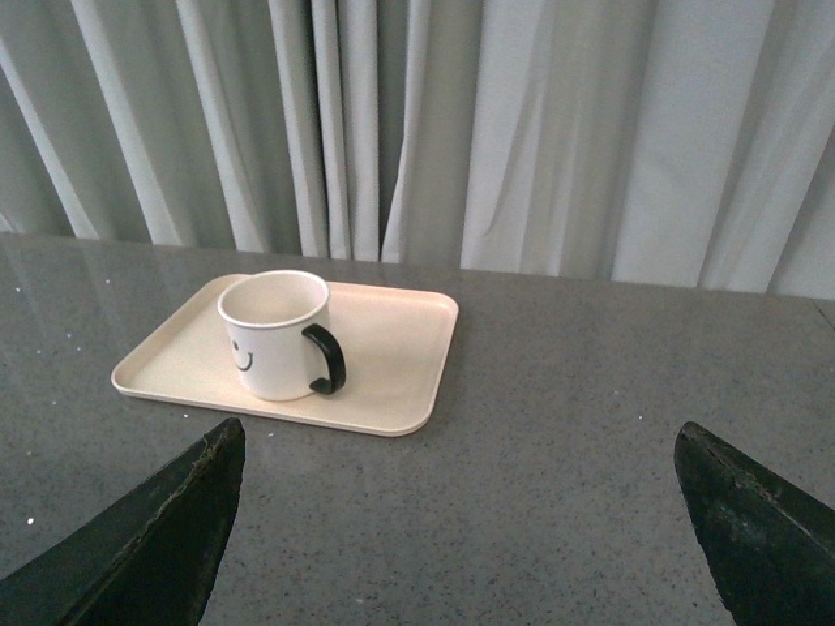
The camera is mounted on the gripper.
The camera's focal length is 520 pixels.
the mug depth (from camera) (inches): 17
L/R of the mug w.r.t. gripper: left
